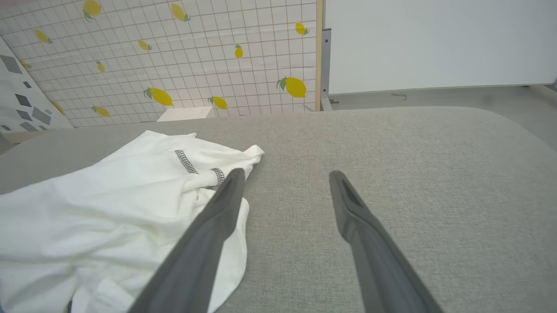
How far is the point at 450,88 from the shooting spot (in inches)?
38.83

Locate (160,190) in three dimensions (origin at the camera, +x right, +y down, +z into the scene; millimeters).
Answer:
(-115, 32, 205)

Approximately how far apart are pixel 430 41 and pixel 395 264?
43.52 inches

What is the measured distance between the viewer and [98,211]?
186 mm

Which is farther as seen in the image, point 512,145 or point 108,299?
point 512,145

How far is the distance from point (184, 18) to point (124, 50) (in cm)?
28.1

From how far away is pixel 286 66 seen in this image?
795 mm

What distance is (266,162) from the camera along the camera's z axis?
298 mm

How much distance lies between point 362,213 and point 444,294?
0.535ft

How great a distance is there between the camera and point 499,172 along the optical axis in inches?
10.07

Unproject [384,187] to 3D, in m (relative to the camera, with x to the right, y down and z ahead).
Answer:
(0.123, 0.035, 0.248)

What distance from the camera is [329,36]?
85.5 centimetres

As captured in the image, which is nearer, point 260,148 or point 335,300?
point 335,300

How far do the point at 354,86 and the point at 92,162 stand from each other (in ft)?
3.258

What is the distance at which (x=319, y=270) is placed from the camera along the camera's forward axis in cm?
18.7

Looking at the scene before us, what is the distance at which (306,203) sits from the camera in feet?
0.785

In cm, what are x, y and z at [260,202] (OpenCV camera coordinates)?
(-2.1, 5.2, 24.6)

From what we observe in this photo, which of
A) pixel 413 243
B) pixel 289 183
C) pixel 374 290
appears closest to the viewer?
pixel 374 290

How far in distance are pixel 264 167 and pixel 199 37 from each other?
2.250ft

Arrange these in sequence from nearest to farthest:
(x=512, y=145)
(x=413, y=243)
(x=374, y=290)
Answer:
(x=374, y=290)
(x=413, y=243)
(x=512, y=145)

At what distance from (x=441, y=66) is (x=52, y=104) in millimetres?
1781

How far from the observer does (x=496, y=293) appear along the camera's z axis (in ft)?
0.540

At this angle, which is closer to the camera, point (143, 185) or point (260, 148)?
point (143, 185)
